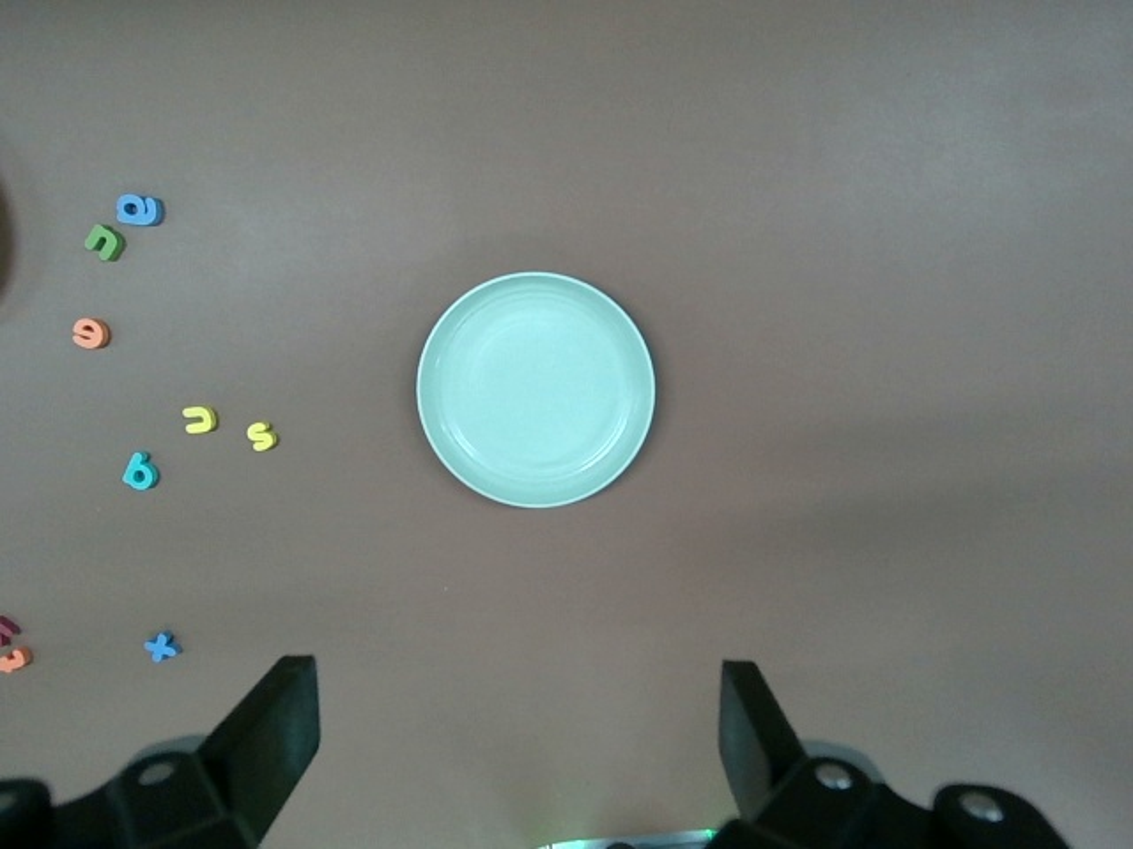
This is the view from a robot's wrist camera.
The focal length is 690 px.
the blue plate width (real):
20 centimetres
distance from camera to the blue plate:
59 centimetres
